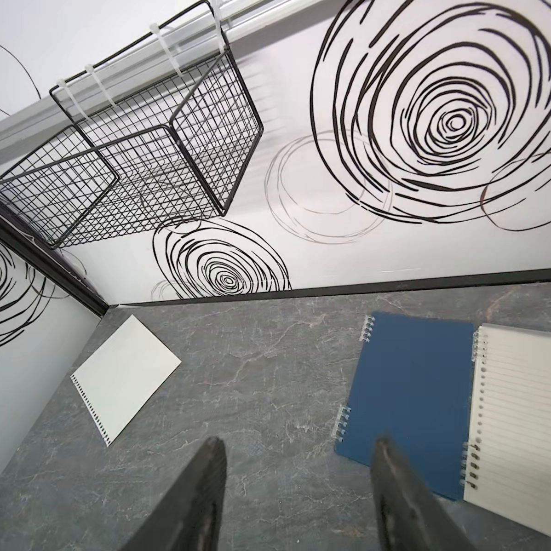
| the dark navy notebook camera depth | 41.7 centimetres |
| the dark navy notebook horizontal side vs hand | right |
